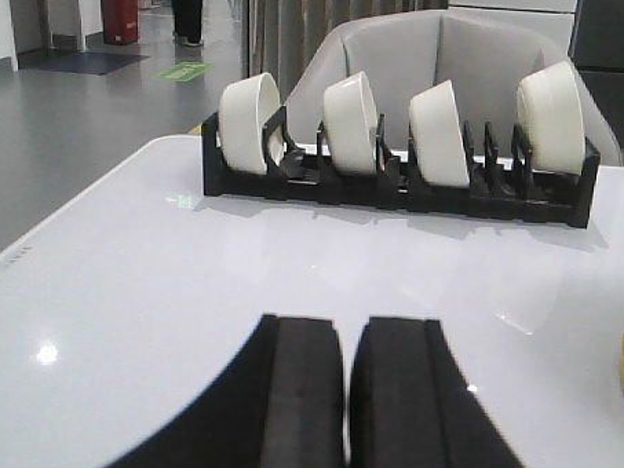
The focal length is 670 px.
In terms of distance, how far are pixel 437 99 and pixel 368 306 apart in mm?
261

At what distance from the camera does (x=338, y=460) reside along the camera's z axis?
0.080 metres

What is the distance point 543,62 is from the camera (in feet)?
3.219

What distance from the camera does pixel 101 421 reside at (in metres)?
0.399

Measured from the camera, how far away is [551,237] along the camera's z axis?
25.95 inches

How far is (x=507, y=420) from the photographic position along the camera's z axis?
405 mm

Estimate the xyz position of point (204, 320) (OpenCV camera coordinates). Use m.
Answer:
(-0.078, 0.063, 0.502)

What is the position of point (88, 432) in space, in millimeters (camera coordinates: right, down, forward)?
(-124, 111, 390)

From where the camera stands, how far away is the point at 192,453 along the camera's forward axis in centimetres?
7.6

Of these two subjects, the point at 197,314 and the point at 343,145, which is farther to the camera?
the point at 343,145

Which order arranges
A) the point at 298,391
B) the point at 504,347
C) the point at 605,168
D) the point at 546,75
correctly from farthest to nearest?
the point at 605,168 > the point at 546,75 > the point at 504,347 > the point at 298,391

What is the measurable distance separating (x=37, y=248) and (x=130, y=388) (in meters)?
0.233

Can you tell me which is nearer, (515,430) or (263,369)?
(263,369)

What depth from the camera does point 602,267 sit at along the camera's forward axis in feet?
1.973

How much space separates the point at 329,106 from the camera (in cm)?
70.6

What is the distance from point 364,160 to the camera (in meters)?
0.703

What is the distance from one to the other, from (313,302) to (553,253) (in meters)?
0.247

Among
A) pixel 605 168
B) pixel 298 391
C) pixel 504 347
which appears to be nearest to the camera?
pixel 298 391

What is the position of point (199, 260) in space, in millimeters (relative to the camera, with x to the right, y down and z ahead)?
(-97, 23, 591)

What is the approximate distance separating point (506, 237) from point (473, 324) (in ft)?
0.579

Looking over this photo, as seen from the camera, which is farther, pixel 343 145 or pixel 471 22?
pixel 471 22

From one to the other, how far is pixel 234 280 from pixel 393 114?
553mm

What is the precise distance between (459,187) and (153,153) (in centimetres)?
39.5
